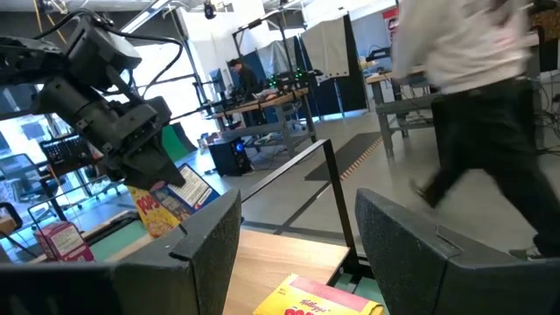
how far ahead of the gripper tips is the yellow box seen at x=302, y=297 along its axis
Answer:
I'd say 4.9 centimetres.
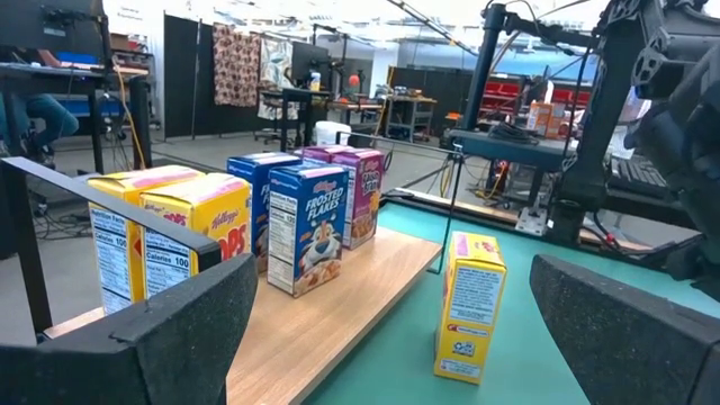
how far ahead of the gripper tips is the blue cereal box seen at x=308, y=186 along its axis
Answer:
I'd say 21.9 centimetres.
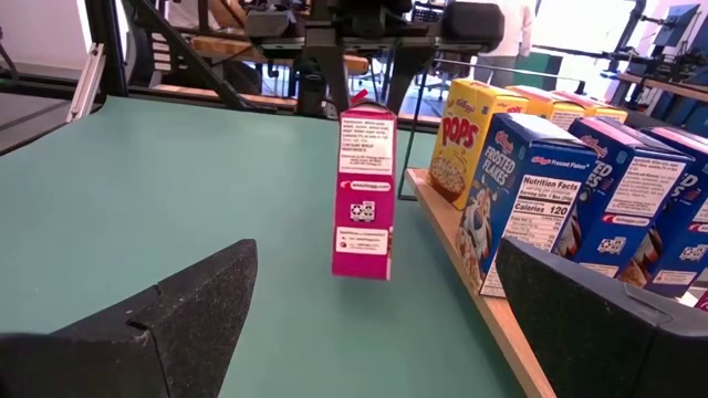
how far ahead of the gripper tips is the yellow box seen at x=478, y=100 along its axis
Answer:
I'd say 27.1 centimetres.
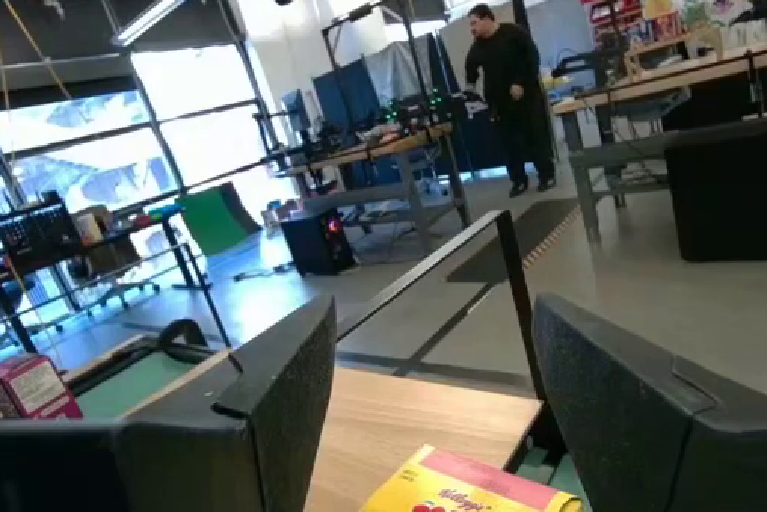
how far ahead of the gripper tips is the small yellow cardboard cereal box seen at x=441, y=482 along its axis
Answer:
I'd say 5.0 centimetres.
